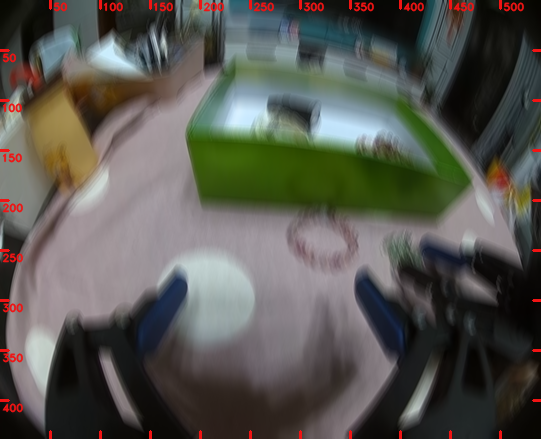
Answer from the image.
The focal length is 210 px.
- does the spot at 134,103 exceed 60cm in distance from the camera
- nope
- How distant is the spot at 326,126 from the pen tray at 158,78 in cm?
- around 27.1cm
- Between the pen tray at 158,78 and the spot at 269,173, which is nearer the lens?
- the spot at 269,173
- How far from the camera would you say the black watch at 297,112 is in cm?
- around 23.7cm
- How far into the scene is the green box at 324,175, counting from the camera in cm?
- around 14.7cm
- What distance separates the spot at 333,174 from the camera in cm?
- around 14.5cm
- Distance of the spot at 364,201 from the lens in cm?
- around 17.1cm
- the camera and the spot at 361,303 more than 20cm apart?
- nope
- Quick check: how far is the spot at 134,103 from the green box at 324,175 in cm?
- around 33.9cm
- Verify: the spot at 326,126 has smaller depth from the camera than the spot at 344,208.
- nope
